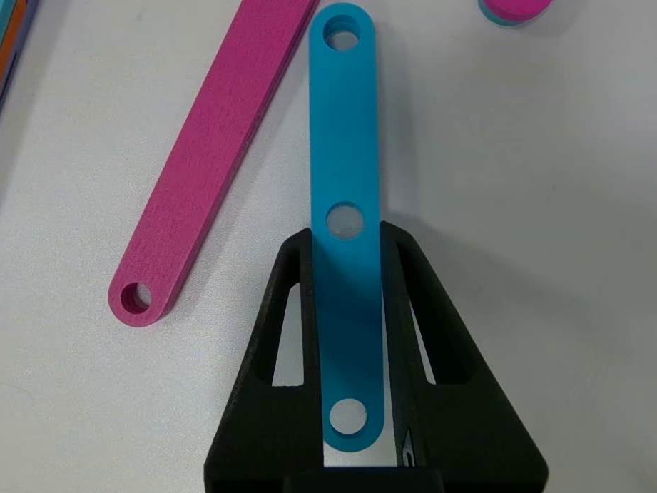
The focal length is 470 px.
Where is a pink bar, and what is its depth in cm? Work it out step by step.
Position in the image: (260, 43)
Endpoints: (176, 140), (237, 169)
Size in pixels = sqrt((237 - 176)^2 + (169 - 140)^2) = 68 px
Physical size: about 1.9 cm
Depth = focal length * physical size / size in pixels = 470 * 1.9 / 68 = 13.1 cm
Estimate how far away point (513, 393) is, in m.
0.131
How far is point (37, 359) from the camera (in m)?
0.142
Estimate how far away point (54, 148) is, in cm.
14.1
